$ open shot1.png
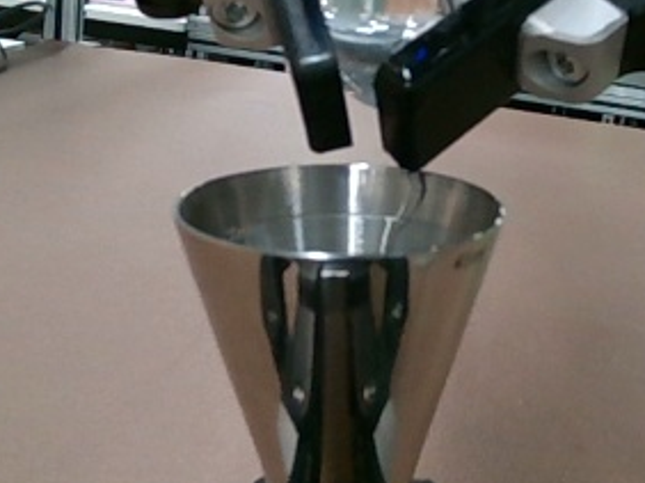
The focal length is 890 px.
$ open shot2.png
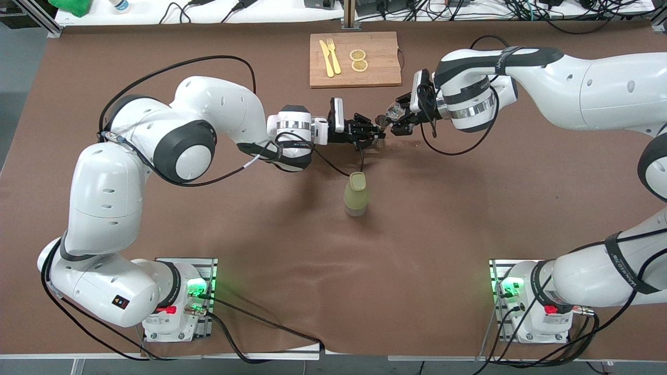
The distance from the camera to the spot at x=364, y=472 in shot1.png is 4.9 in.
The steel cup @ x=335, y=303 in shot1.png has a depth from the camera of 4.3 in.
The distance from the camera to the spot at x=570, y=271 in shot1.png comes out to 22.6 in.
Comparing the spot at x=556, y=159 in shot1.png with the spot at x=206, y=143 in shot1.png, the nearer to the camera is the spot at x=206, y=143 in shot1.png.
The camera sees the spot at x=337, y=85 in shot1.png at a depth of 6.5 in.
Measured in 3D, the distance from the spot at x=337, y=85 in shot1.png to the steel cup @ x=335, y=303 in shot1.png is 2.6 in.
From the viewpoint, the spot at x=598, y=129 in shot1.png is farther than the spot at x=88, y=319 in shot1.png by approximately 29.6 in.
